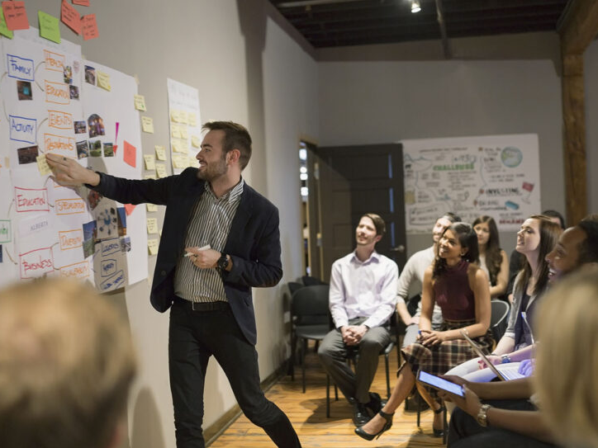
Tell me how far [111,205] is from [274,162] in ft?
8.95

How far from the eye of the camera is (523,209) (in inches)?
277

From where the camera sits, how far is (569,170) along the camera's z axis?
684 cm

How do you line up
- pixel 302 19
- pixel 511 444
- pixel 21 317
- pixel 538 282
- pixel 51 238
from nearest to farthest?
1. pixel 21 317
2. pixel 511 444
3. pixel 51 238
4. pixel 538 282
5. pixel 302 19

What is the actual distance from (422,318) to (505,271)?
1.31 m

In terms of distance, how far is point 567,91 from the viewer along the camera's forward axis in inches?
269

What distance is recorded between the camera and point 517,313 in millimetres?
3106

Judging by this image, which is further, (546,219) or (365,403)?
(365,403)

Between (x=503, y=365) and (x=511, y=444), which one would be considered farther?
(x=503, y=365)

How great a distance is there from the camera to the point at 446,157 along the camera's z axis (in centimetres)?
721

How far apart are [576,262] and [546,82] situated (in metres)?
5.44

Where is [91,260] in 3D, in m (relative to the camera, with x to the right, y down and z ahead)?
(-0.86, 0.15, 2.69)

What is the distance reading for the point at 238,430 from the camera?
4.07 metres

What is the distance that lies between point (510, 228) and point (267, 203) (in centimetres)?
489

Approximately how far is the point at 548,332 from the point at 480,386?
4.95ft

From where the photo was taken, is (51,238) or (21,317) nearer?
(21,317)

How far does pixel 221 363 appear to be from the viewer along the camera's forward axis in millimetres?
2753

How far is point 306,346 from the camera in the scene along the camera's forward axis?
18.1 ft

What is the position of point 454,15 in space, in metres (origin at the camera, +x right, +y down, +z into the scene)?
(1.60, -2.14, 6.43)

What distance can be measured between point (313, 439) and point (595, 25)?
4.38m

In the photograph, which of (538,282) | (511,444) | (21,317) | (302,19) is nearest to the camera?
(21,317)

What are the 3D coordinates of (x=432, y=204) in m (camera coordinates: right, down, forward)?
(1.54, -0.23, 7.21)

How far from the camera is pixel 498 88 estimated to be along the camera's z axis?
7.11 metres
